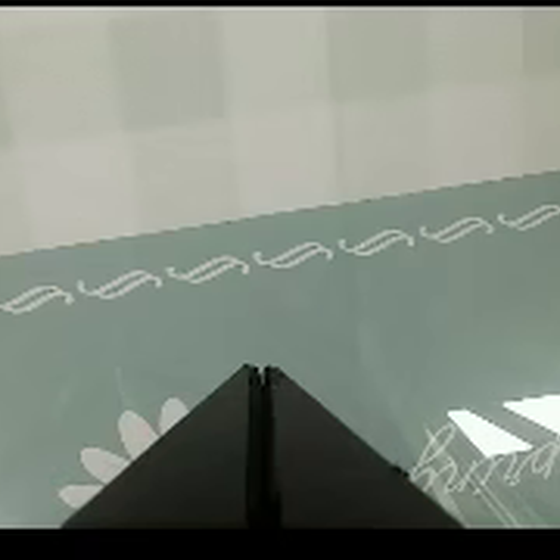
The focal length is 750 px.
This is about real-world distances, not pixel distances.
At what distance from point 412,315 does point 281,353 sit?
0.06 metres

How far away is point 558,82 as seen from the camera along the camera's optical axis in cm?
29.9

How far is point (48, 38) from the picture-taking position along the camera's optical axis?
256mm

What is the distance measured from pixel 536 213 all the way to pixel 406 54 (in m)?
0.09

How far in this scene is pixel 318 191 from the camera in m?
0.29

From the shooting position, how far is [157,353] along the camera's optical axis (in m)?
0.30

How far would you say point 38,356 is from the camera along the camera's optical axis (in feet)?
0.95

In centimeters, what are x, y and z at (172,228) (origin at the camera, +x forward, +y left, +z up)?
(28.6, 4.1, 2.0)

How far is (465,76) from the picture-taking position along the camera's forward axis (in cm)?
29.0

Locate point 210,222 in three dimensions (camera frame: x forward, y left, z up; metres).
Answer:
(0.288, 0.027, 0.022)

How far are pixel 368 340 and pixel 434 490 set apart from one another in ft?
0.28

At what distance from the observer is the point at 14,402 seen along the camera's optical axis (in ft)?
0.96

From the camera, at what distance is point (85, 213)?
277 millimetres

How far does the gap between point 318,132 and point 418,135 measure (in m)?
0.04

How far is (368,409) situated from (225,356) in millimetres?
70

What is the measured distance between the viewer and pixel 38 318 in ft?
0.94

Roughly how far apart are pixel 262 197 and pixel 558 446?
0.624ft

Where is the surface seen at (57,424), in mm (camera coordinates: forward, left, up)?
(300, 89, -58)
